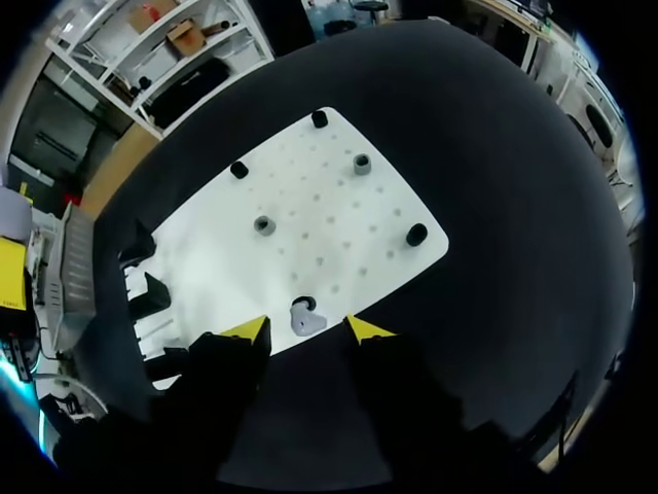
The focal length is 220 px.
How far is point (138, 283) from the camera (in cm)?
17.9
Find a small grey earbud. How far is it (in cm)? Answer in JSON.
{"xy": [305, 320], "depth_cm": 9.9}
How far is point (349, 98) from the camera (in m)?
0.179
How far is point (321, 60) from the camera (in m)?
0.213
